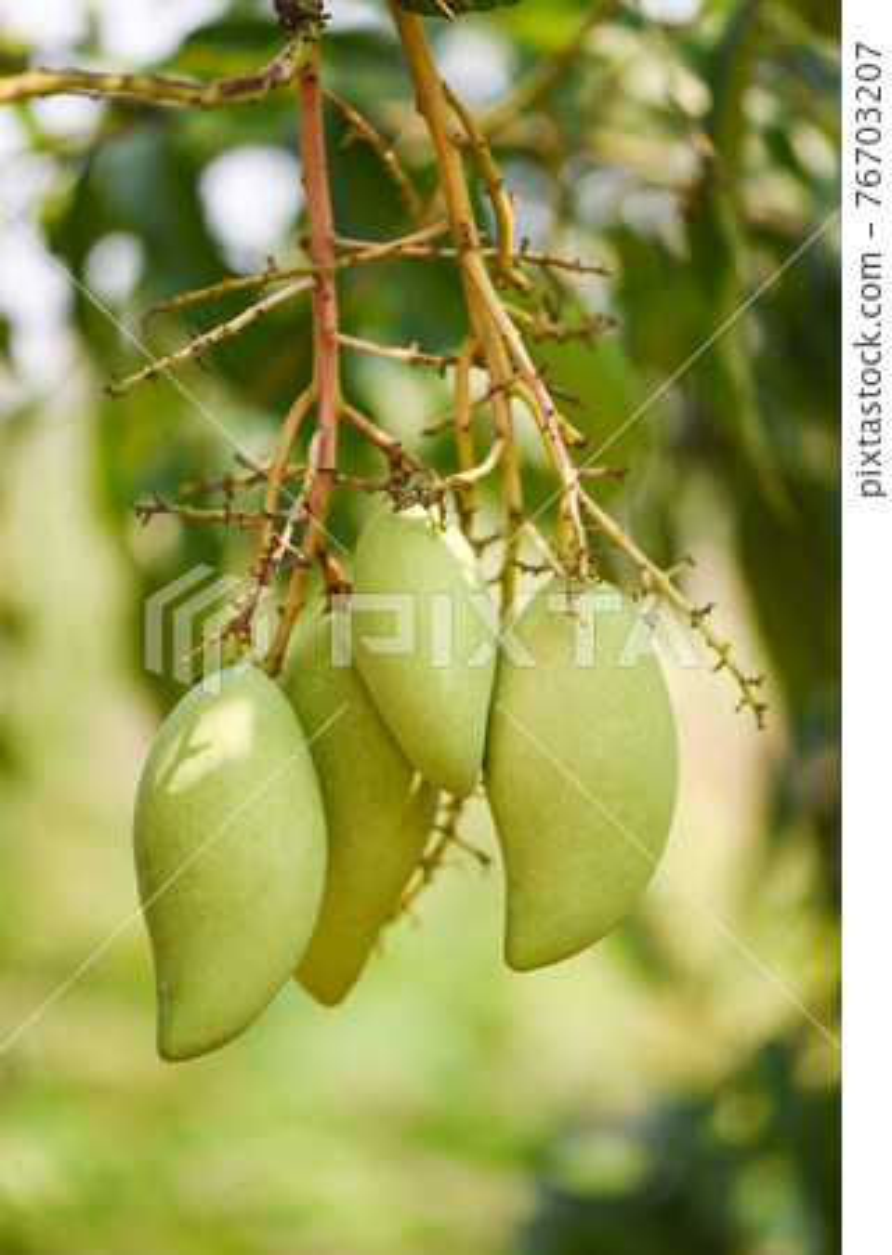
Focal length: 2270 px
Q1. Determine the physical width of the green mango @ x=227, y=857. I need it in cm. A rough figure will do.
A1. 6 cm

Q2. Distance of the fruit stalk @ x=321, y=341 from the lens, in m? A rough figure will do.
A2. 0.75 m

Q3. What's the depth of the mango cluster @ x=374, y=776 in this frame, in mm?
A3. 735 mm

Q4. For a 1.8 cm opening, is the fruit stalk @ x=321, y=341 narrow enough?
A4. yes

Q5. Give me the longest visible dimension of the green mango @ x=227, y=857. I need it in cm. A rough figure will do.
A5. 12 cm

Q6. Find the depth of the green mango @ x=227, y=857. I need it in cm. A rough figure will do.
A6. 69 cm

